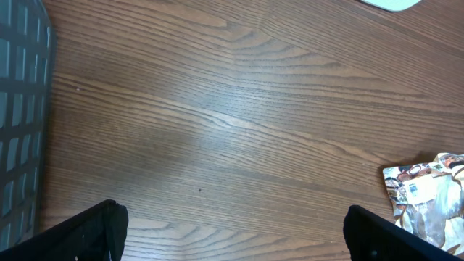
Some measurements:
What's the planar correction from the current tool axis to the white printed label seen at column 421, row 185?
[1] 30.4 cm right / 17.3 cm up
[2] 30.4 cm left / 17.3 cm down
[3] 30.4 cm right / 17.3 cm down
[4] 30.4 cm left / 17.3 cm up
[3] 30.4 cm right / 17.3 cm down

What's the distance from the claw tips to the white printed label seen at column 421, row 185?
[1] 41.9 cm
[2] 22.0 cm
[1] 41.9 cm

